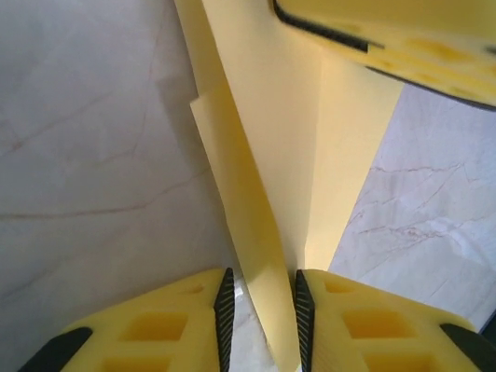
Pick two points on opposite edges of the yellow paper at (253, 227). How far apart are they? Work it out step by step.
Real span ~ 1.2 cm
Endpoints: (231, 235), (274, 221)
Span in pixels = sqrt((274 - 231)**2 + (235 - 221)**2) = 45 px
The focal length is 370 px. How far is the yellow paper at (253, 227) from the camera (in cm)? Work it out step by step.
Depth = focal length * real span / span in pixels = 370 * 1.2 / 45 = 9.9 cm
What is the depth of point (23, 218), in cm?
6.2
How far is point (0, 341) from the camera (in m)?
0.064
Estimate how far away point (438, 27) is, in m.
0.047
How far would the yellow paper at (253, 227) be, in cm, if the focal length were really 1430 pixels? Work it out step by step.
Depth = focal length * real span / span in pixels = 1430 * 1.2 / 45 = 38.1 cm
